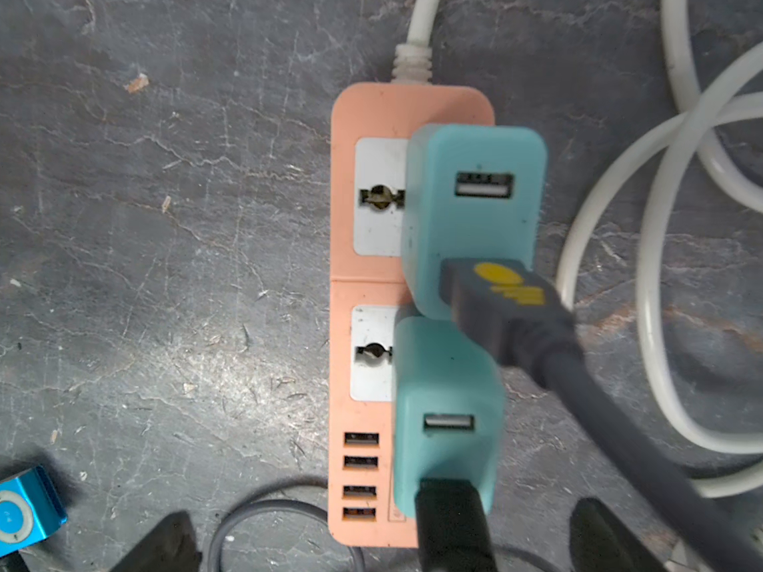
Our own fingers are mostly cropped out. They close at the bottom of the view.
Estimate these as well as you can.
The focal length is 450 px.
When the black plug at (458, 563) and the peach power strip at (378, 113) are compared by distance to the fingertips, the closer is the black plug.
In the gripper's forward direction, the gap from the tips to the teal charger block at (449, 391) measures 0.023 m.
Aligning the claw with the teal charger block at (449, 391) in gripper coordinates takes 0.017 m to the right and 0.021 m up.
